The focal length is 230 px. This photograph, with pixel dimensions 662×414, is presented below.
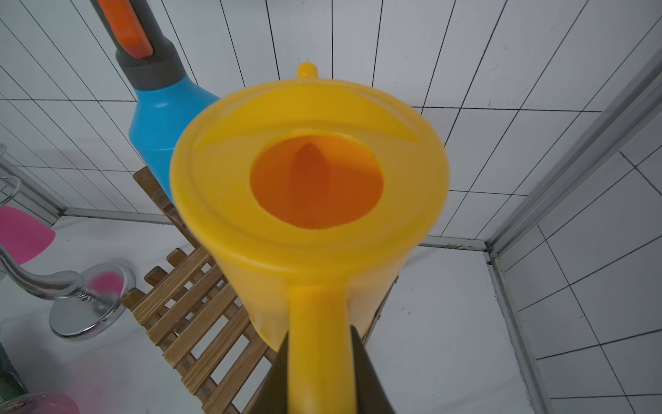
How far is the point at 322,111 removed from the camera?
0.325 ft

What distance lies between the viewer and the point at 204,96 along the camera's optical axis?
200mm

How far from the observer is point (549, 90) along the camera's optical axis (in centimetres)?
28.3

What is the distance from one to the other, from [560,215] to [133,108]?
758mm

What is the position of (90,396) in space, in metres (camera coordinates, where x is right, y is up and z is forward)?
(-0.402, -0.306, 0.399)

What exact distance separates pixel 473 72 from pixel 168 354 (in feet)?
1.661

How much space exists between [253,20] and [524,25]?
30.8 centimetres

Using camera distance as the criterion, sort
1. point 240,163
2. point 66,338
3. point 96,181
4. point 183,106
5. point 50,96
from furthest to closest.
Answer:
point 96,181
point 66,338
point 50,96
point 183,106
point 240,163

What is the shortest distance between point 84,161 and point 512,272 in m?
0.976

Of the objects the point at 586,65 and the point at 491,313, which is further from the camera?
the point at 491,313

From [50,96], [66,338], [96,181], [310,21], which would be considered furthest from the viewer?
[96,181]

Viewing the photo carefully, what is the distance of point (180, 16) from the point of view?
31.4cm

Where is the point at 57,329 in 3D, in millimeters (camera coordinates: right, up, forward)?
(-517, -223, 450)

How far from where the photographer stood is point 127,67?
0.532 feet

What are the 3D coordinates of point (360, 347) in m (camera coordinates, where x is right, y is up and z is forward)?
(0.011, -0.037, 0.065)

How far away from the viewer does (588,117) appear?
0.987 ft

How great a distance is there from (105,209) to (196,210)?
0.830m

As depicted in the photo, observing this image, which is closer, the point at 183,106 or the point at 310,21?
the point at 183,106

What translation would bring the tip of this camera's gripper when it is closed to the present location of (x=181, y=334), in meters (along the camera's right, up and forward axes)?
(-0.189, -0.109, 0.215)

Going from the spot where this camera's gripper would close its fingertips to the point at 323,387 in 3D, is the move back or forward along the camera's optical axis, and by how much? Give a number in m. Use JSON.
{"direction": "back", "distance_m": 0.044}

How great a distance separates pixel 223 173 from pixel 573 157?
47.7 cm

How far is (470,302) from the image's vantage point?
463 mm

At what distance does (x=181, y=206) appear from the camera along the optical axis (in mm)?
65

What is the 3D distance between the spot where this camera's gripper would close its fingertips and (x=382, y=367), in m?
0.387

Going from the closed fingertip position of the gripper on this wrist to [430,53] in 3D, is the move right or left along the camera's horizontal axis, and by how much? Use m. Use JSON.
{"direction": "right", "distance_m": 0.132}

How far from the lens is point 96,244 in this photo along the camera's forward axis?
0.592 m

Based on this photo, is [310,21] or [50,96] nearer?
[310,21]
